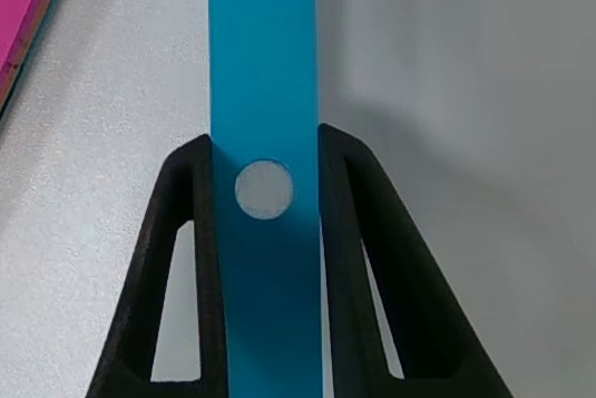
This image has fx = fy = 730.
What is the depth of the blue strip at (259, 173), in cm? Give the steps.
Actual size: about 1.8 cm
Edge pixels: (211, 176), (317, 170)
Size in the image = sqrt((317 - 211)^2 + (176 - 170)^2) = 106 px
Depth = focal length * actual size / size in the image = 730 * 1.8 / 106 = 12.4 cm
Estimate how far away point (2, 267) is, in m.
0.154
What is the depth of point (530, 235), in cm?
14.2
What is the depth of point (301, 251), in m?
0.125
